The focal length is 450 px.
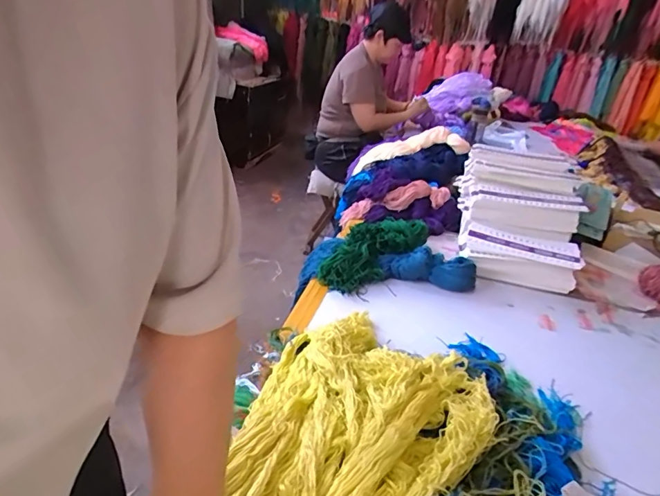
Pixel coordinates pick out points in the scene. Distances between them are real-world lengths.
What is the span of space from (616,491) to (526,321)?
0.39 meters

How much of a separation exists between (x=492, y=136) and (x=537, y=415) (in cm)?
181.8

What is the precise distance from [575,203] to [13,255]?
120.1 cm

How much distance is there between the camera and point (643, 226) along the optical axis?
3.950 ft

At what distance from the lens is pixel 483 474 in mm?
547

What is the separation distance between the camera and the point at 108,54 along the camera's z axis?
196mm

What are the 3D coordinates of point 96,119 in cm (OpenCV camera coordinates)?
(-10.3, -5.6, 19.7)

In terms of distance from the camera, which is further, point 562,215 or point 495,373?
point 562,215

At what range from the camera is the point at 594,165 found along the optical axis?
2127 mm

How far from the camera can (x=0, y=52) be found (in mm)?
162

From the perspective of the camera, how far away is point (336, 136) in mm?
2201

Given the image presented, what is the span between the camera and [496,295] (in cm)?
104.2

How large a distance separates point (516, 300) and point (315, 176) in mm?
1414

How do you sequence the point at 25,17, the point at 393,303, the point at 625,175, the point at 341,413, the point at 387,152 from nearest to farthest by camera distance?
1. the point at 25,17
2. the point at 341,413
3. the point at 393,303
4. the point at 387,152
5. the point at 625,175

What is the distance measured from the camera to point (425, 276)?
1010 millimetres

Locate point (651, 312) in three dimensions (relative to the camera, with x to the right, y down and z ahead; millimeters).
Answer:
(758, 153, 1058)

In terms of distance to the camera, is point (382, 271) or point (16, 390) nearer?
point (16, 390)

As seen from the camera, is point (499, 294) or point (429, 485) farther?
point (499, 294)

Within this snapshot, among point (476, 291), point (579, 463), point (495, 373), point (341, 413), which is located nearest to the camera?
point (341, 413)

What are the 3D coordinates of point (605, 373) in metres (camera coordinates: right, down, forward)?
(0.523, 0.238, 0.850)

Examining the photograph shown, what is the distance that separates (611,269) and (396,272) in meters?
0.60

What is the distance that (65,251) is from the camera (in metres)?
0.19

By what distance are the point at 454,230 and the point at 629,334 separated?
1.694 ft
